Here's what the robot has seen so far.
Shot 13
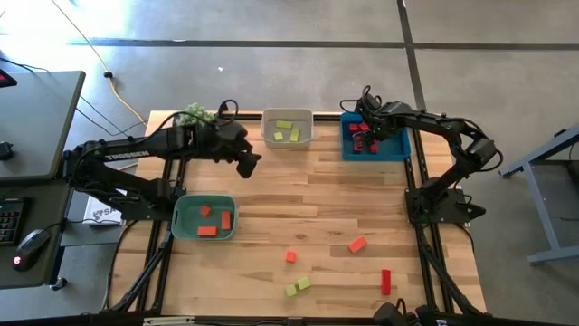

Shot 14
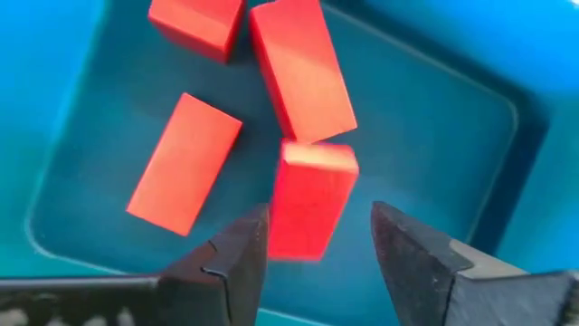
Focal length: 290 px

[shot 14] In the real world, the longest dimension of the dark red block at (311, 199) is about 53 millimetres.
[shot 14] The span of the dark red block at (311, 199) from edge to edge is 29 millimetres.
